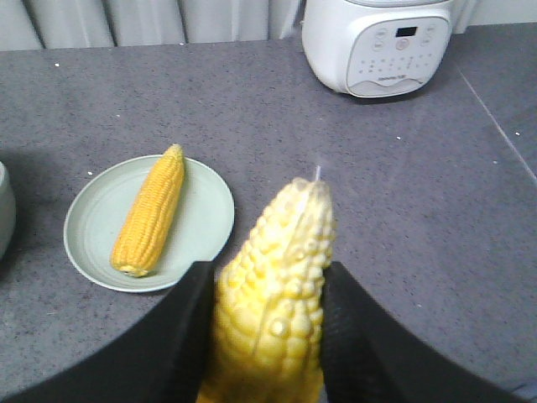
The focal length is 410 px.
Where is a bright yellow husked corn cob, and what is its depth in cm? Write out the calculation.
Pixel: (140, 241)
Opposite edges: (134, 201), (172, 218)
Apparent size = sqrt((172 - 134)**2 + (218 - 201)**2) = 42 px
Real size ~ 4.6 cm
Distance = focal length * real size / apparent size = 410 * 4.6 / 42 = 44.9 cm
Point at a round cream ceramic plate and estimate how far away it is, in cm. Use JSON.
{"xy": [202, 224], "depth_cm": 52.1}
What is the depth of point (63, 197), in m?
0.53
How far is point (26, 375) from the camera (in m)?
0.39
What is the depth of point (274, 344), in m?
0.10
